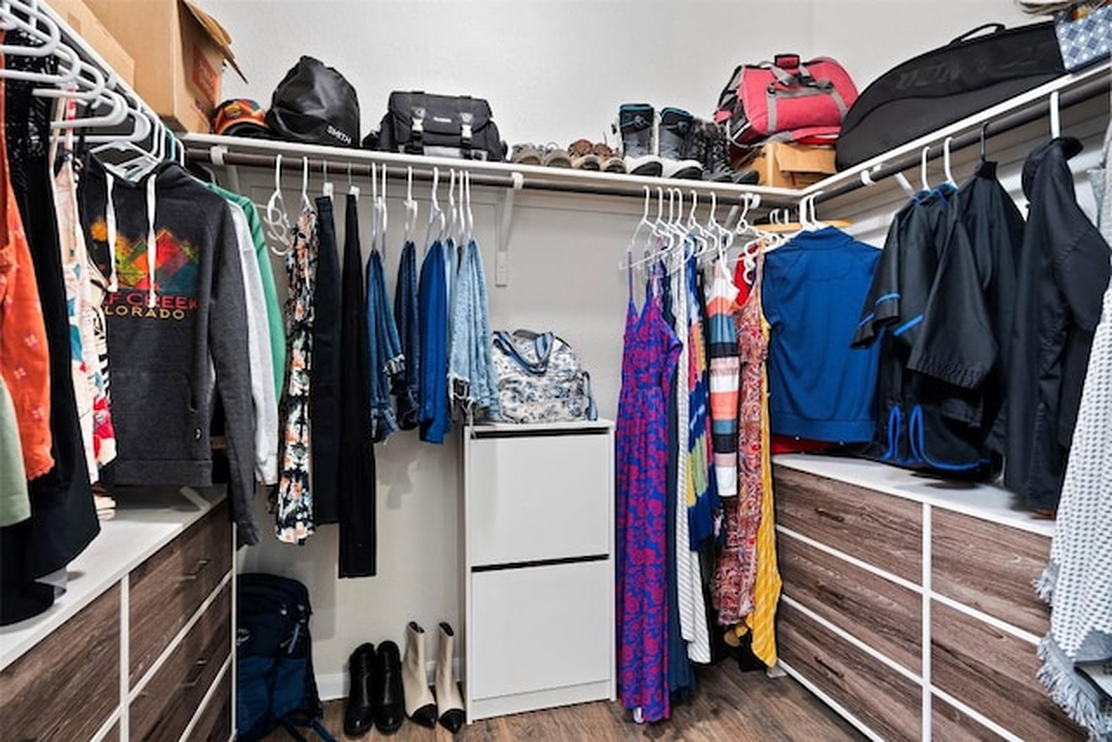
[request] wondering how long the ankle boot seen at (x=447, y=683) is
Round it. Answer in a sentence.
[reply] The maximum extent of the ankle boot seen at (x=447, y=683) is roughly 1ft.
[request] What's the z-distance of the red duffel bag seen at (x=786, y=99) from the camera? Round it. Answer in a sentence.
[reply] The red duffel bag seen at (x=786, y=99) has a depth from the camera of 7ft.
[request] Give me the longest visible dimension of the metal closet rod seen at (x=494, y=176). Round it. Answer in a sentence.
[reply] Lengthwise, the metal closet rod seen at (x=494, y=176) comes in at around 6ft.
